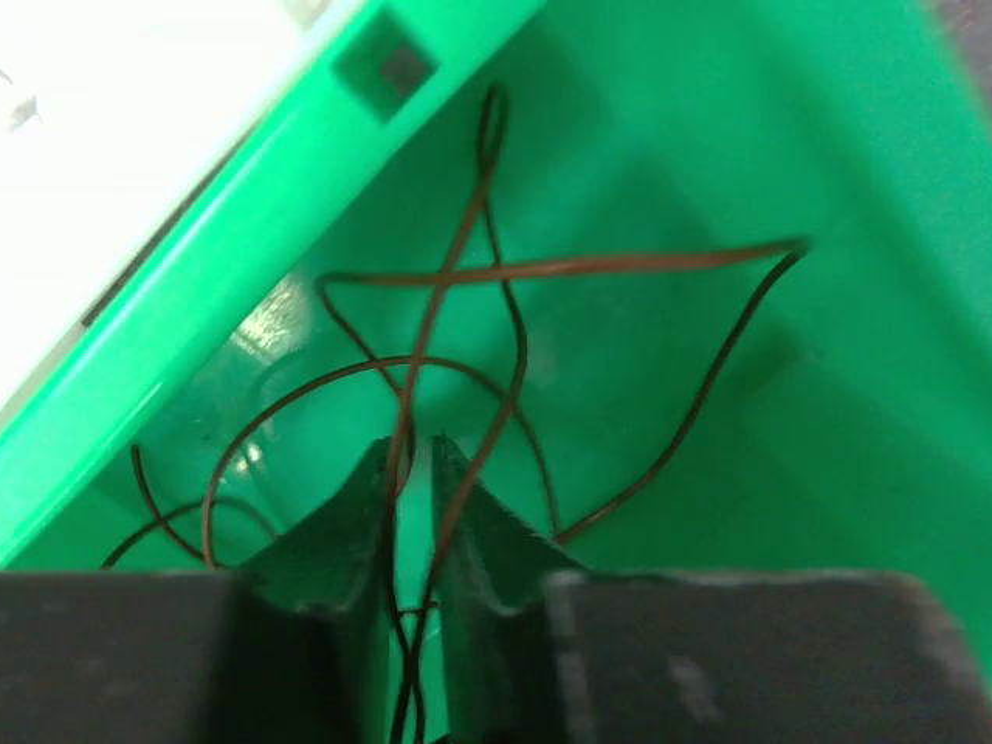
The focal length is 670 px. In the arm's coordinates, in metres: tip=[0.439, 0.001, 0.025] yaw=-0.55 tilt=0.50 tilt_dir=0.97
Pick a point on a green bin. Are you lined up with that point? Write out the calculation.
Green bin: at (932, 411)
Where the gripper would land: (412, 434)
Offset right in the image ≈ 0.074 m
Offset up in the image ≈ 0.030 m
Image right, in the arm's axes = (cos(yaw), sin(yaw)) = (cos(-0.55), sin(-0.55)) = (0.853, -0.523)
Image up, in the arm's axes = (-sin(yaw), cos(yaw)) = (0.523, 0.853)
Move = offset right × image right + offset up × image up = 0.074 × (0.853, -0.523) + 0.030 × (0.523, 0.853) = (0.079, -0.013) m
New position = tip + move = (0.439, 0.001) + (0.079, -0.013) = (0.518, -0.012) m
Distance to move = √(0.079² + (-0.013)²) = 0.080 m
Lined up (within 0.02 m)? 0.080 ≥ 0.02, so no
